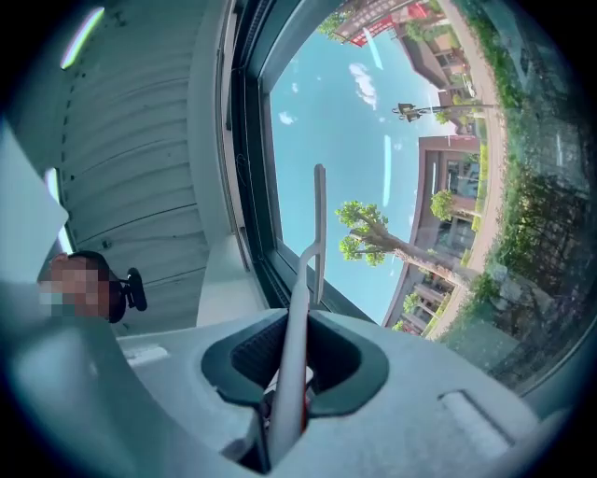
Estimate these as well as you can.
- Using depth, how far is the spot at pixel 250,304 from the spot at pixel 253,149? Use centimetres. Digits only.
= 50.6
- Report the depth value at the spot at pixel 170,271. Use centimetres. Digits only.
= 122.4
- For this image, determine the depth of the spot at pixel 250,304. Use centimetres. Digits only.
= 40.7
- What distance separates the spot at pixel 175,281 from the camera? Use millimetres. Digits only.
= 1278
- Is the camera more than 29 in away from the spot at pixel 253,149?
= No.
